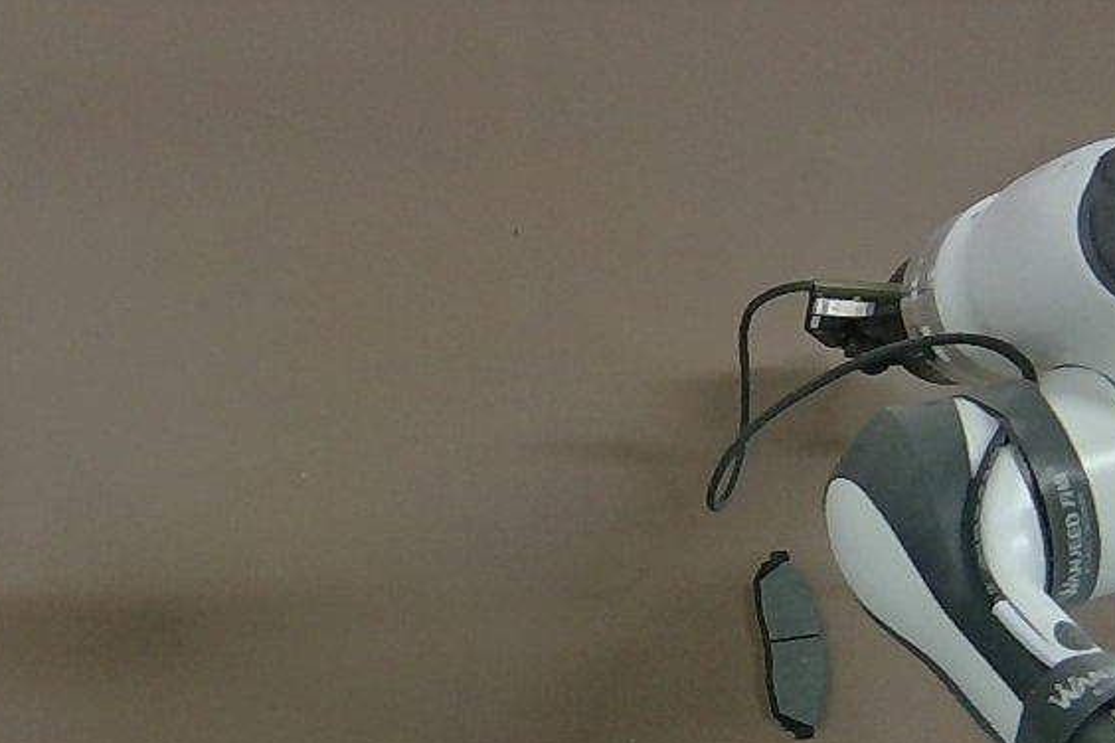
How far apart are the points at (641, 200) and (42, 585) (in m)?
0.47
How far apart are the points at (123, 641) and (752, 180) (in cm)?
51.2
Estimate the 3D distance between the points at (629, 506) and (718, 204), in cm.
21.2
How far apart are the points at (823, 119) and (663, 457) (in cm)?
25.9
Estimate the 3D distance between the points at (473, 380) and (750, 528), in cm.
20.5
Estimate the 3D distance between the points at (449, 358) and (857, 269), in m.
0.28
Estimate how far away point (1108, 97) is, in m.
0.92
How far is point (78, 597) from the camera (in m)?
0.86
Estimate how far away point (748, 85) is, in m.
0.92
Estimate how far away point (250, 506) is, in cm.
88.2
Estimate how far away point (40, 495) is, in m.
0.88
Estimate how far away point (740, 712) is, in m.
0.86
